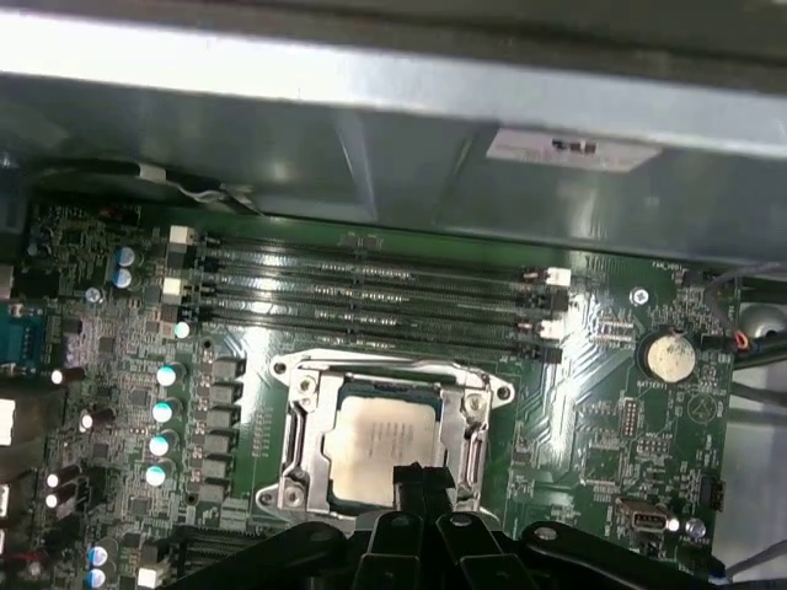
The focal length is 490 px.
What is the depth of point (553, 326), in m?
0.192
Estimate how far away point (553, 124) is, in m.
0.057
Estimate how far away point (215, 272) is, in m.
0.203
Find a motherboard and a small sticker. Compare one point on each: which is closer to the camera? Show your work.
Motherboard: pixel (241, 371), depth ≈ 20.6 cm
Small sticker: pixel (512, 144), depth ≈ 9.6 cm
Compare the depths: 9.6 < 20.6
Closer to the camera: small sticker
